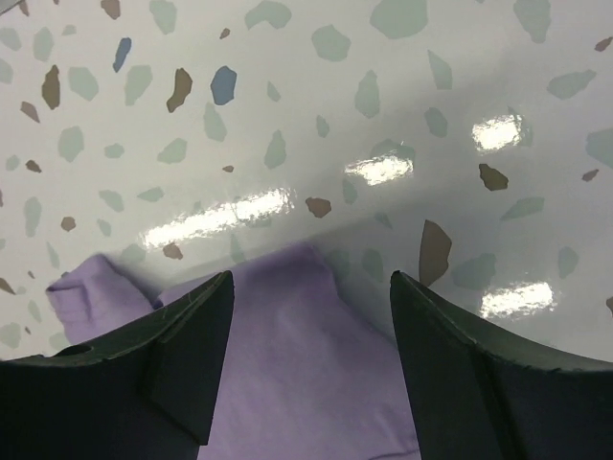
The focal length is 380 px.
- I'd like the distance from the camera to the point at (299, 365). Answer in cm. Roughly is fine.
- Approximately 18 centimeters.
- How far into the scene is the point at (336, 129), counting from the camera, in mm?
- Approximately 151 millimeters.
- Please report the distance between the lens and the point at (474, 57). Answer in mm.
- Approximately 132 millimeters.
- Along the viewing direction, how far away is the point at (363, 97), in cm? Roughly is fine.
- Approximately 15 centimeters.
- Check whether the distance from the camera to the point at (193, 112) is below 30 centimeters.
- Yes.
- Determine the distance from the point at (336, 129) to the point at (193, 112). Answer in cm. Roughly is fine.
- Approximately 7 centimeters.
